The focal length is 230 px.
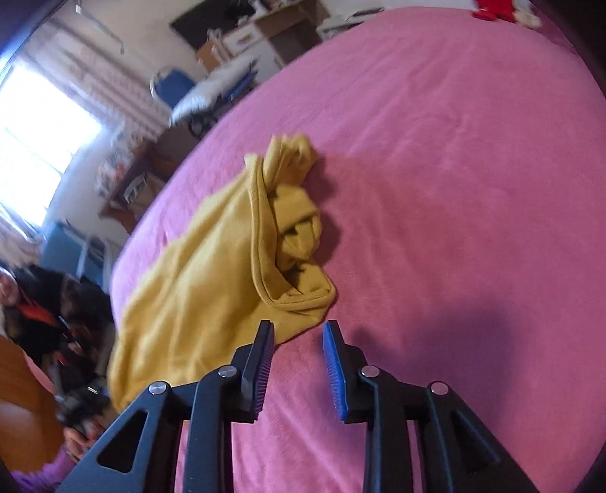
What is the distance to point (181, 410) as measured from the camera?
0.206 feet

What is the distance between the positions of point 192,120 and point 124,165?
2.018 ft

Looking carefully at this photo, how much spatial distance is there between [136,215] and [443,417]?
1.469 meters

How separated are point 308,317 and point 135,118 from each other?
1612mm

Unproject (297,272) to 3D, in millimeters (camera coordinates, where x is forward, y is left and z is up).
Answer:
(149, 0, -3)

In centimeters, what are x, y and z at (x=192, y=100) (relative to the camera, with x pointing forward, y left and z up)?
(71.2, 43.3, 69.2)

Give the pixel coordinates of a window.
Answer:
(38,125)

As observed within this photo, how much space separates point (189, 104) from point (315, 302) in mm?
1027

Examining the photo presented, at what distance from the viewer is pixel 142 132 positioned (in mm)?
1024

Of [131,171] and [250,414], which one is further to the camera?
[131,171]

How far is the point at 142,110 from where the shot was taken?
971 mm

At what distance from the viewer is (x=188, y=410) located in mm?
63

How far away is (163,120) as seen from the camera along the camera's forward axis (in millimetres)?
1099

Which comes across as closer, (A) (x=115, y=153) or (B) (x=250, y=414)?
(B) (x=250, y=414)

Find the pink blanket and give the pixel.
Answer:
[455,212]

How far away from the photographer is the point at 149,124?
3.403 ft

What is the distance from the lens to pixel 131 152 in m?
1.015

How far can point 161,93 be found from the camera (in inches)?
30.50
